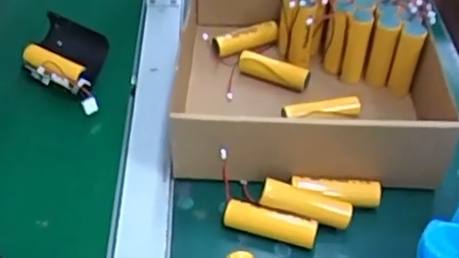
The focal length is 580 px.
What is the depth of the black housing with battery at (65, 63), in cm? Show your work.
Opposite edges: (21, 55), (98, 105)
Actual size ≈ 9.1 cm
Apparent size = √((98 - 21)² + (105 - 55)²) = 92 px
Distance = focal length · actual size / apparent size = 580 · 9.1 / 92 = 57.4 cm
